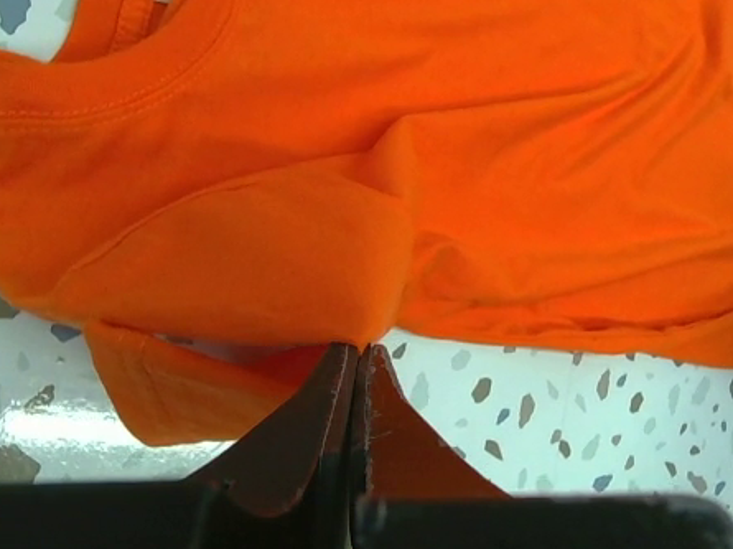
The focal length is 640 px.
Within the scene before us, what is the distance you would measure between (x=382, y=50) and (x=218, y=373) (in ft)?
0.61

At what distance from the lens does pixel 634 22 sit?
418 mm

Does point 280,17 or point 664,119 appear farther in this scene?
point 664,119

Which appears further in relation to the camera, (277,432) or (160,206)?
(160,206)

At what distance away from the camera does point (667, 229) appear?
44.1cm

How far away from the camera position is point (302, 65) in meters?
0.29

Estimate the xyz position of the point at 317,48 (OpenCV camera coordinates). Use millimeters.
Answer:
(-23, -107, 299)

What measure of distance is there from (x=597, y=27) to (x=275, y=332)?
306mm

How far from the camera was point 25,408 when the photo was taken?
253 millimetres

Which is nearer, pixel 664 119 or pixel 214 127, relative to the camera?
pixel 214 127

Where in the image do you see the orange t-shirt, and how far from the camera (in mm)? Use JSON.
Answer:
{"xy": [434, 93], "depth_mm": 336}

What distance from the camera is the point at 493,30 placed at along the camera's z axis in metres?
0.36

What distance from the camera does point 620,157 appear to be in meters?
0.41

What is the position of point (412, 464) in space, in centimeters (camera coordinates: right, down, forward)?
(0.6, 2.3, 8.0)

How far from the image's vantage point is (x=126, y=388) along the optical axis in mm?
238

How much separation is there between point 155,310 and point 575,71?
0.30 m

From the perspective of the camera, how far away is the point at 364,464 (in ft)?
0.27

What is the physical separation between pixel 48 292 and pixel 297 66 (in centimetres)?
14.4
